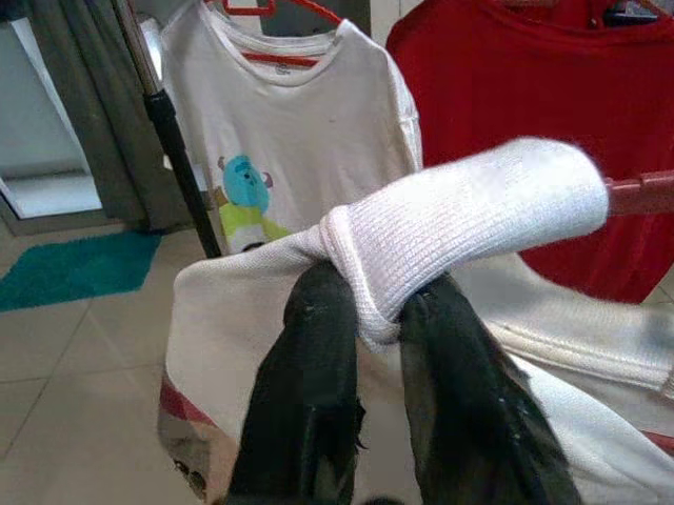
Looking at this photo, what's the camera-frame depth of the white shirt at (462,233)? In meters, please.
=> approx. 0.078 meters
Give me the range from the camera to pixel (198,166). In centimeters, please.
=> approx. 61.5 centimeters
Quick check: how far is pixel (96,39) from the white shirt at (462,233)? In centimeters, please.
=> approx. 125.1 centimeters
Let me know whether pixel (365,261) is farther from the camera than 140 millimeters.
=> nope
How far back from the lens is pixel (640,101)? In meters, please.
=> approx. 0.443 meters
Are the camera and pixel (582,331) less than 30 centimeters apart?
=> yep
